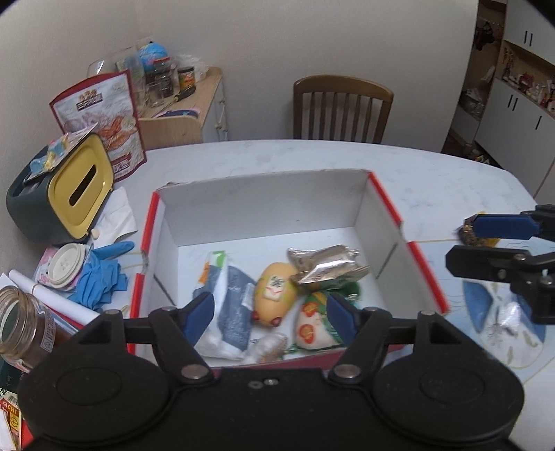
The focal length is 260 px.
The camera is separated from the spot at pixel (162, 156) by 53.1 cm.
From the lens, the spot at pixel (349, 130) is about 111.3 cm away.
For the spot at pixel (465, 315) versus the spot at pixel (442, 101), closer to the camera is the spot at pixel (465, 315).
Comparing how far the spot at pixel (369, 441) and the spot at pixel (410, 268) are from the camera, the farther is the spot at pixel (410, 268).
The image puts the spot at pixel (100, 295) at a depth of 28.4 cm.
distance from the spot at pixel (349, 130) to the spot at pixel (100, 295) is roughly 117.3 cm
